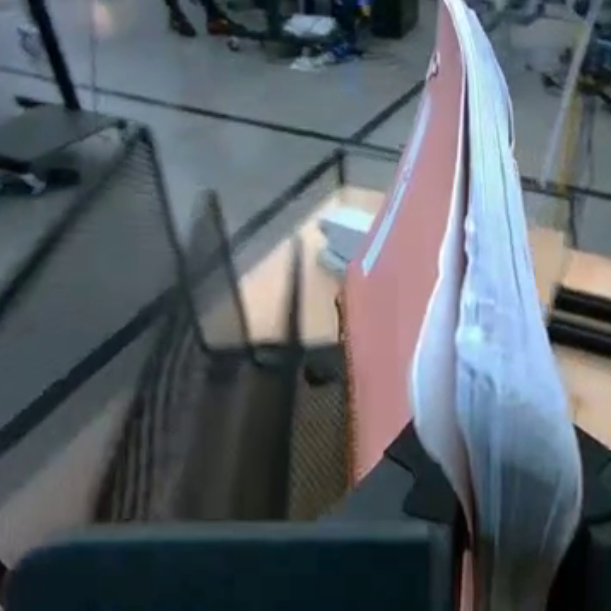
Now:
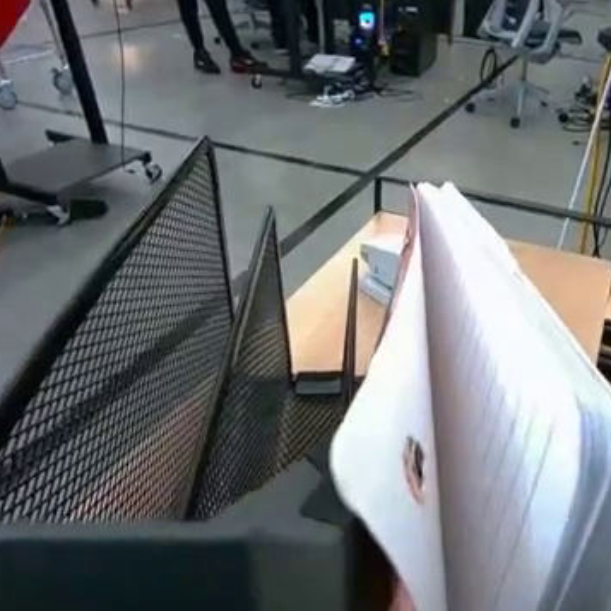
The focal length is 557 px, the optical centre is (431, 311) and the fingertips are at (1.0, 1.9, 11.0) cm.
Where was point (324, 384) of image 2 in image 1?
[276, 354]
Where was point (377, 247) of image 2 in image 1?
[337, 222]
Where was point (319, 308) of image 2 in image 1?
[279, 281]
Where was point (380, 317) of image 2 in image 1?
[333, 287]
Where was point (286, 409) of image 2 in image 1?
[242, 379]
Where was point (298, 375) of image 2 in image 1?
[255, 347]
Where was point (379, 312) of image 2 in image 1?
[333, 282]
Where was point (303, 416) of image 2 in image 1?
[258, 385]
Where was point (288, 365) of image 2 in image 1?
[244, 340]
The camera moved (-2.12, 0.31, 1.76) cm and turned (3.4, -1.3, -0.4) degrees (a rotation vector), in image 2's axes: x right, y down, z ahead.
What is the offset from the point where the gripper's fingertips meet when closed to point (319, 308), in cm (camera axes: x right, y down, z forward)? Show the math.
In image 1: (279, 281)
Lens distortion: small
Corrected for the turn = (279, 281) rotated by (-3.4, 1.3, 0.4) degrees = (293, 313)
Parallax in x = 293 - 319 = -26 px
Pixels from centre = 293 - 431 = -138 px
Depth = (focal length * move right - pixels from centre * move ahead) / parallax = (557 * (-2.12) - (-138) * 1.76) / (-26) = (-1180.84 - (-242.88)) / (-26) = -937.96 / (-26) = 36.1 cm
Right of the camera = (x - centre x) * depth / focal length = (319 - 431) * 36.1 / 557 = -7.3 cm
Down from the camera = (y - centre y) * depth / focal length = (308 - 311) * 36.1 / 557 = -0.2 cm
Offset = (right, down, depth) - fingertips = (-7.3, -0.2, 36.1) - (1.0, 1.9, 11.0) = (-8.3, -2.1, 25.1) cm
Is that point where the fingertips would close? no
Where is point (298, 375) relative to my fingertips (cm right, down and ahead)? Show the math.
In image 1: (255, 347)
Lens distortion: small
Corrected for the turn = (255, 347) rotated by (-3.4, 1.3, 0.4) degrees = (268, 379)
Parallax in x = 268 - 298 = -30 px
Pixels from centre = 268 - 431 = -163 px
Depth = (focal length * move right - pixels from centre * move ahead) / parallax = (557 * (-2.12) - (-163) * 1.76) / (-30) = (-1180.84 - (-286.88)) / (-30) = -893.96 / (-30) = 29.8 cm
Right of the camera = (x - centre x) * depth / focal length = (298 - 431) * 29.8 / 557 = -7.1 cm
Down from the camera = (y - centre y) * depth / focal length = (375 - 311) * 29.8 / 557 = 3.4 cm
Offset = (right, down, depth) - fingertips = (-7.1, 3.4, 29.8) - (1.0, 1.9, 11.0) = (-8.1, 1.5, 18.8) cm
Is that point where the fingertips would close? no
